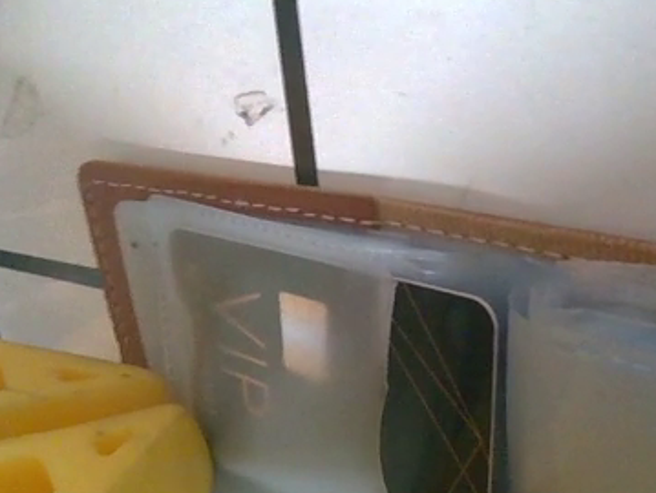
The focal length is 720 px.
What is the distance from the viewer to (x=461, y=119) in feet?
0.261

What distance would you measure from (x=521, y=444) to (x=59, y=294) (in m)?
0.102

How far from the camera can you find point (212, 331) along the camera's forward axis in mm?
111

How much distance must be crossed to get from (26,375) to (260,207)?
0.152 feet

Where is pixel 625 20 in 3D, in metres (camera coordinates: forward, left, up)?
(0.065, -0.028, 0.021)

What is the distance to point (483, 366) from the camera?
0.254ft

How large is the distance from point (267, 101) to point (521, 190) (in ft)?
0.123

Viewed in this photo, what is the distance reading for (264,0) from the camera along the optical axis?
9.3cm

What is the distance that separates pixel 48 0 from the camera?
0.400ft

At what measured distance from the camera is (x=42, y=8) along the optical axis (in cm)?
12.3

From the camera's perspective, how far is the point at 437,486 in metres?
0.085

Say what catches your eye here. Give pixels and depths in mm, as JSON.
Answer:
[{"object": "black card", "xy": [448, 393], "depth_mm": 81}]

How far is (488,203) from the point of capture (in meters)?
0.080

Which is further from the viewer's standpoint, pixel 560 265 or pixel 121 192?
pixel 121 192

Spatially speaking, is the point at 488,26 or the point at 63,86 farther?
the point at 63,86

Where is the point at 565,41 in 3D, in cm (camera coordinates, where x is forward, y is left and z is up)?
(7.0, -2.3, 2.0)
